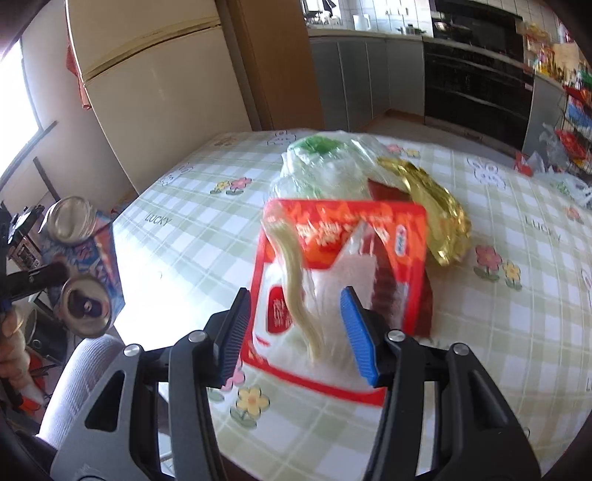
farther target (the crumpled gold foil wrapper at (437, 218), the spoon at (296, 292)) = crumpled gold foil wrapper
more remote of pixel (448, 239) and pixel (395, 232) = pixel (448, 239)
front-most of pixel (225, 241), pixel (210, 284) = pixel (210, 284)
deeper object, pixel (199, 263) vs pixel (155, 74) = pixel (155, 74)
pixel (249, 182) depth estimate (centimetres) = 41
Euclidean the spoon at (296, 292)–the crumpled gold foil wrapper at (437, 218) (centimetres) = 14
